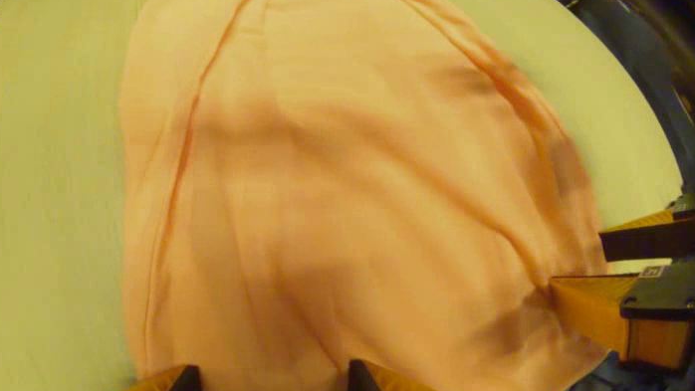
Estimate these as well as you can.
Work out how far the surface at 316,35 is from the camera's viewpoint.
0.179 m

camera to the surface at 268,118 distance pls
0.148 m

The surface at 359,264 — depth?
0.142 m

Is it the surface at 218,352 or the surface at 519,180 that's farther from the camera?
the surface at 519,180

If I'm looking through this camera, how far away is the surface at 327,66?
0.169 m

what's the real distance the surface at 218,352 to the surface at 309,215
0.083 m

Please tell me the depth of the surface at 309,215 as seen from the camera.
0.144 m

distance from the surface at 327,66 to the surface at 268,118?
0.054 m

